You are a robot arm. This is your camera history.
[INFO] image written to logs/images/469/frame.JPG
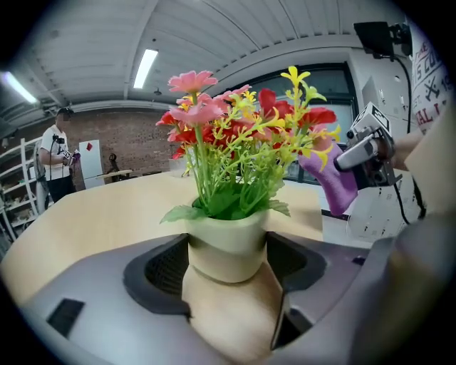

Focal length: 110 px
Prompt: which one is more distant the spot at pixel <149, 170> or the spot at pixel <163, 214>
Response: The spot at pixel <149, 170> is further away.

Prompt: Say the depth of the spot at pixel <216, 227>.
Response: Looks like 61 mm.

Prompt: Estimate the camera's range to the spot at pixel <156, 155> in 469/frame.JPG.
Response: 3260 mm, roughly.

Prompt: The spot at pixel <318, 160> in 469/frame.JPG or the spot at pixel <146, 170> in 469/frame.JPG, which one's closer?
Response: Should be the spot at pixel <318, 160> in 469/frame.JPG.

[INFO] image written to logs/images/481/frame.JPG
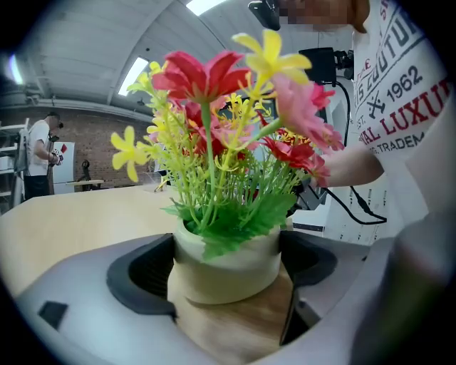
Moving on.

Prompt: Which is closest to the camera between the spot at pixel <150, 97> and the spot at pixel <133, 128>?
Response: The spot at pixel <150, 97>, it seems.

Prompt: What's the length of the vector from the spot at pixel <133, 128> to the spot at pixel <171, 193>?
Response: Roughly 3862 mm in a straight line.

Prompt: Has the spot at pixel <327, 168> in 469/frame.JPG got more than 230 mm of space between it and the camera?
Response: no

